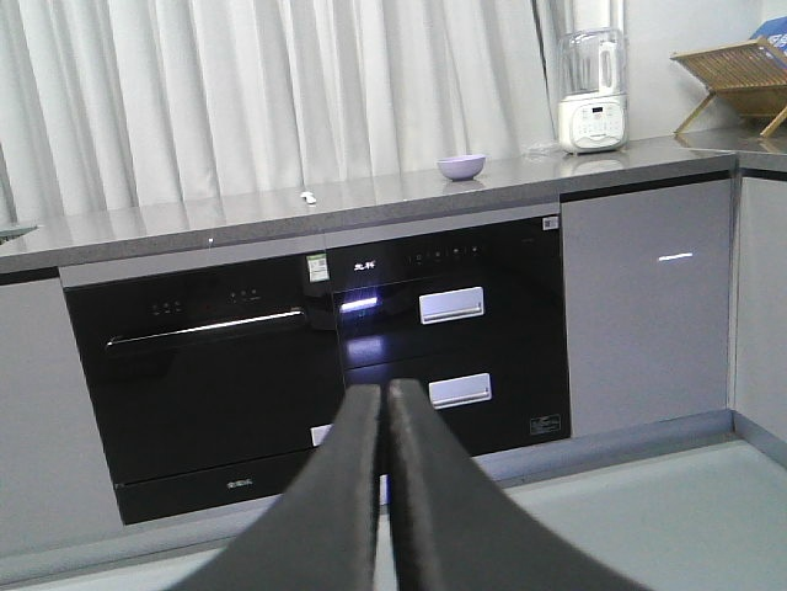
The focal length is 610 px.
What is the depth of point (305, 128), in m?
1.963
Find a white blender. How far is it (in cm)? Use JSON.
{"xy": [589, 92], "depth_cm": 187.4}
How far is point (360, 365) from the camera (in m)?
1.522
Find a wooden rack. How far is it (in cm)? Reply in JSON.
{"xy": [738, 79], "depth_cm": 190.9}
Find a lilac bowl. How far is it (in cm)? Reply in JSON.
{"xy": [461, 165], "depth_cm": 160.4}
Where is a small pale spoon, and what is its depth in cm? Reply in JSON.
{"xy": [306, 197], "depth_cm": 164.2}
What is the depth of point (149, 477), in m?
1.493
